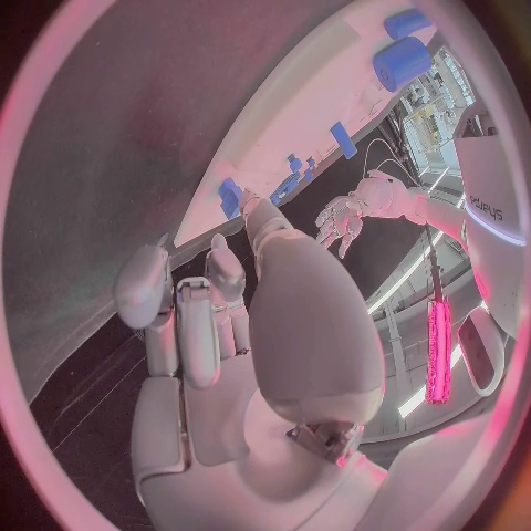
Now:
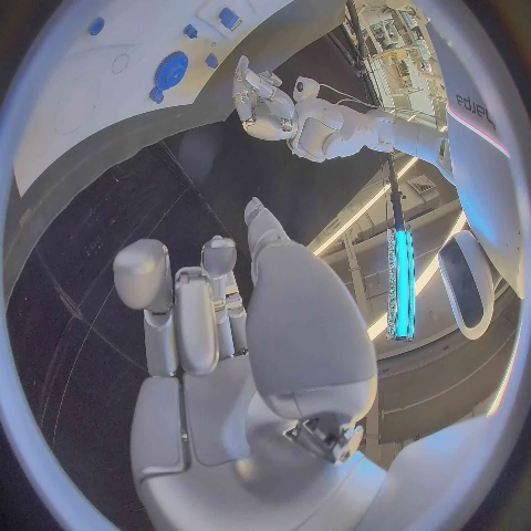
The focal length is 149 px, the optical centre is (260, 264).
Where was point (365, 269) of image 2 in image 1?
[406, 339]
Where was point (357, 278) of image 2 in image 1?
[398, 349]
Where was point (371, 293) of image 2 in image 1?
[411, 365]
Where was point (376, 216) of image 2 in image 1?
[417, 282]
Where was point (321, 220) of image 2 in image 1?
[365, 292]
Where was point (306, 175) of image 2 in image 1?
[354, 250]
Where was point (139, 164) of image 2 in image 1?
hidden
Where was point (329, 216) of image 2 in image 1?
[372, 288]
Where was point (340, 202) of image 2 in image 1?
[383, 274]
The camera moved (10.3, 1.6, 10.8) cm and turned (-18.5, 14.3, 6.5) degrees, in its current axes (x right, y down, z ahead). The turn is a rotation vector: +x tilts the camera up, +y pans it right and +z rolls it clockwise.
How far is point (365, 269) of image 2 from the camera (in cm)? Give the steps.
Match in image 1: (406, 339)
Lens distortion: too large to triangulate
Depth by eye ≈ 233.2 cm
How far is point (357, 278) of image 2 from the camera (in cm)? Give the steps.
Match in image 1: (398, 349)
Lens distortion: too large to triangulate
Depth by eye ≈ 216.0 cm
